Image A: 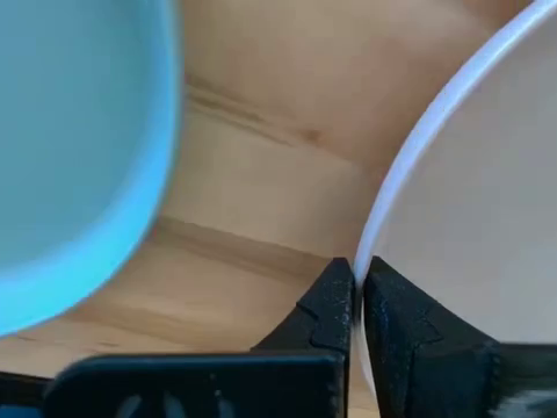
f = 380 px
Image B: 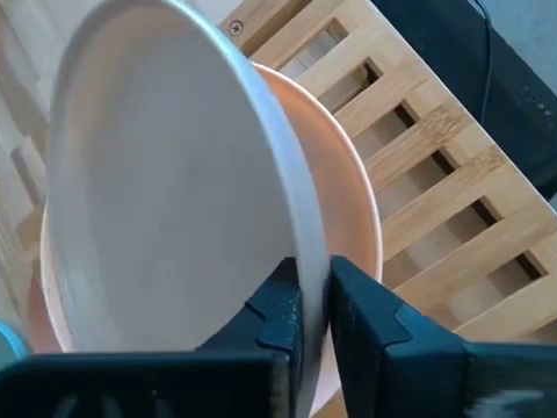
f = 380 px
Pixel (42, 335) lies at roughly 46.6 centimetres from the camera.
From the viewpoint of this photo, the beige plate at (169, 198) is 15.7 centimetres away.
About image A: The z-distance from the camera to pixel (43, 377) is 17.8 centimetres.
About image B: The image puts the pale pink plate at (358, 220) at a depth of 15.4 centimetres.
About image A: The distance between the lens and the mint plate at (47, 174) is 12.6 centimetres.
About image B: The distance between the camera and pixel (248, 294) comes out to 13.3 centimetres.
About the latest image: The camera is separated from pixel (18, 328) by 48.1 centimetres.
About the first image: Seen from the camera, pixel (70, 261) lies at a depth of 13.6 centimetres.
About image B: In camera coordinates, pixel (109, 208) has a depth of 18.3 centimetres.
